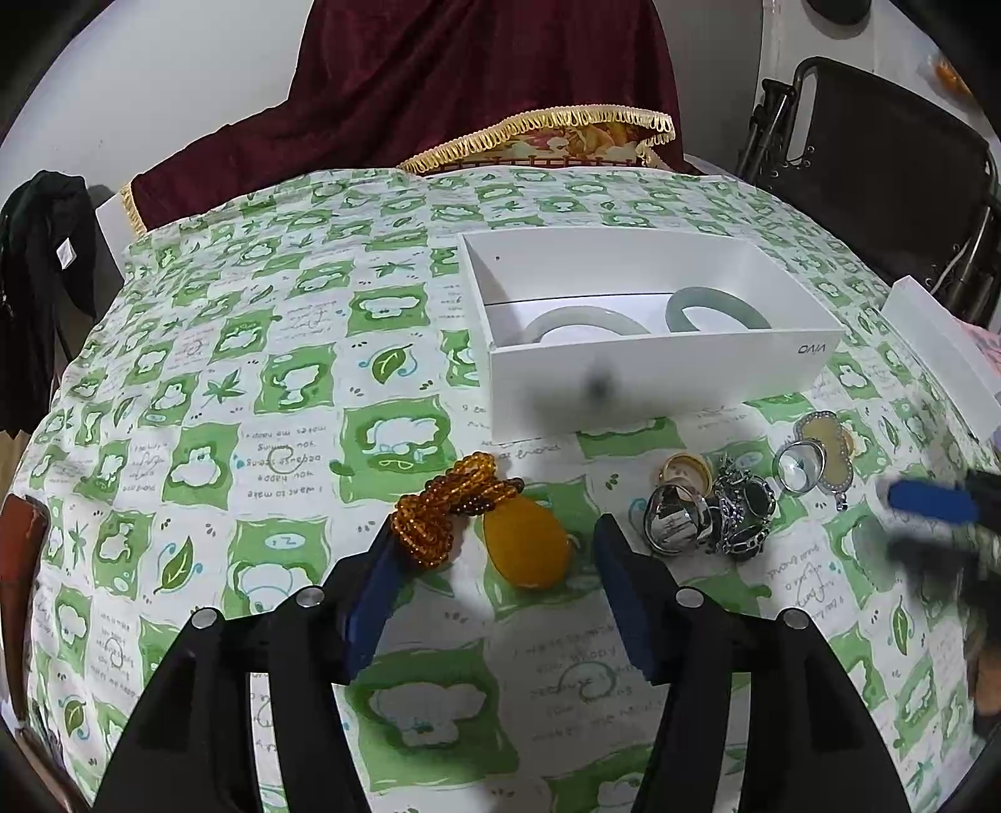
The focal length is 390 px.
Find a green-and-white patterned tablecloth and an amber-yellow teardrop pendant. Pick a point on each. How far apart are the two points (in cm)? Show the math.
Green-and-white patterned tablecloth: pixel (294, 388), depth ≈ 16.1 cm
Amber-yellow teardrop pendant: pixel (527, 546), depth ≈ 11.1 cm
Difference in the image plane ≈ 11.7 cm
Depth difference = 16.1 - 11.1 = 5.0 cm
Distance = √(difference in the image plane² + depth difference²) = √(11.7² + 5.0²) = 12.7 cm
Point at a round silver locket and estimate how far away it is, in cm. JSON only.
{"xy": [814, 454], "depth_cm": 13.4}
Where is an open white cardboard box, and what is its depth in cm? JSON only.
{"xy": [657, 369], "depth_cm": 13.0}
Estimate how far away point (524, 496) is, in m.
0.132
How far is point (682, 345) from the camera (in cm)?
12.2
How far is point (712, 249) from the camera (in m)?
0.192
